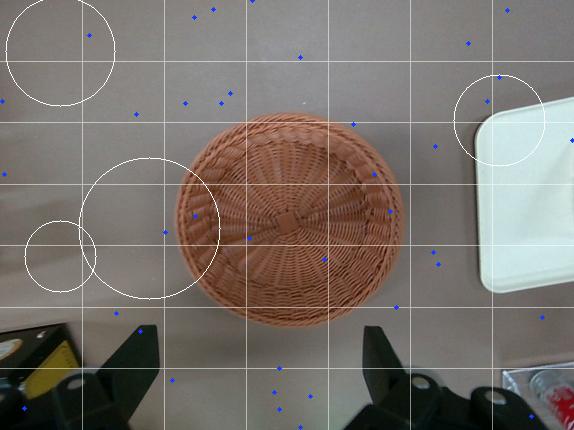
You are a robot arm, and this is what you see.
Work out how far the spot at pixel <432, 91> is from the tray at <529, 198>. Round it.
21cm
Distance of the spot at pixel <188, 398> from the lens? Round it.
61cm
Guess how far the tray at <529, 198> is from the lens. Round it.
48cm
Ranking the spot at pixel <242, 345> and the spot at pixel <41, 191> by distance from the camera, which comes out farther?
the spot at pixel <242, 345>
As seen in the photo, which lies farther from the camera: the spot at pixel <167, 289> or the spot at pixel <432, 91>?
the spot at pixel <167, 289>
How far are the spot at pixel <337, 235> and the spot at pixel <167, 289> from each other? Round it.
28cm
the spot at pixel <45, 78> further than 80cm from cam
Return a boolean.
false
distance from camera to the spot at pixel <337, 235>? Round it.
49cm
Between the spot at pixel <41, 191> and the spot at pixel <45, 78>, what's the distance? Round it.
16cm
